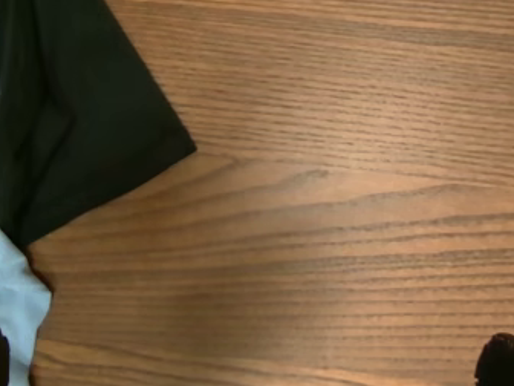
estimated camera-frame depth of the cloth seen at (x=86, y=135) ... 11.8 in.
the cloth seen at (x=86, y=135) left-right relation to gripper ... Left.
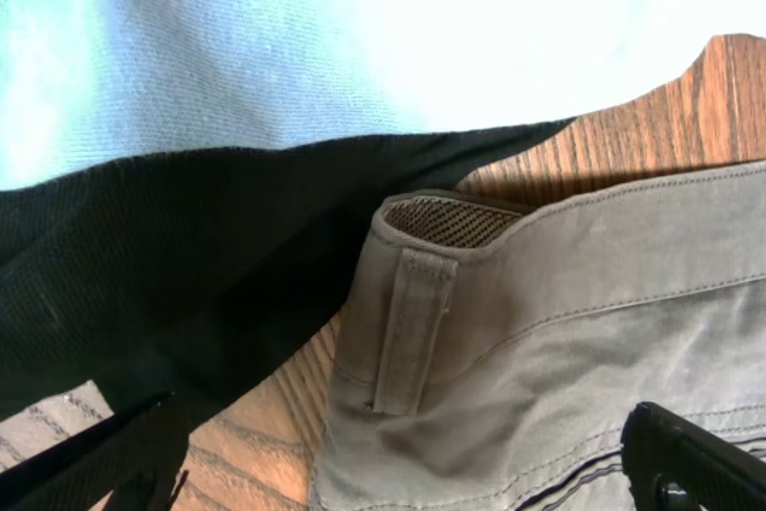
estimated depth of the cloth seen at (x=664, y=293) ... 5.9 in.
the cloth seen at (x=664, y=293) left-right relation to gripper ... Right.
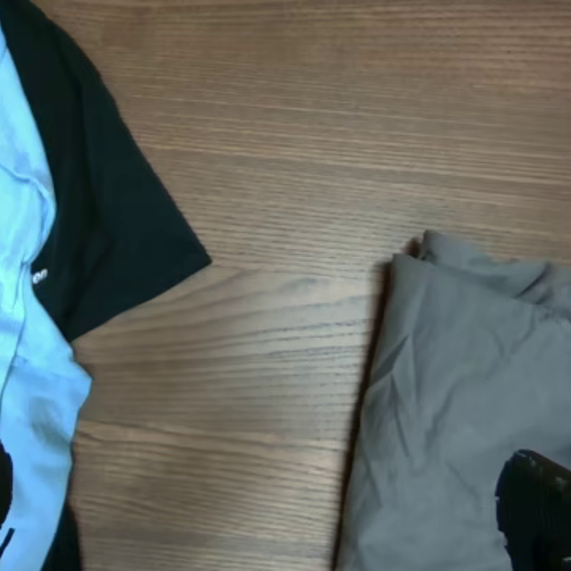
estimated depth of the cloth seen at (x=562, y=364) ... 13.1 in.
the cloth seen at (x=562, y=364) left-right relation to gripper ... Right.
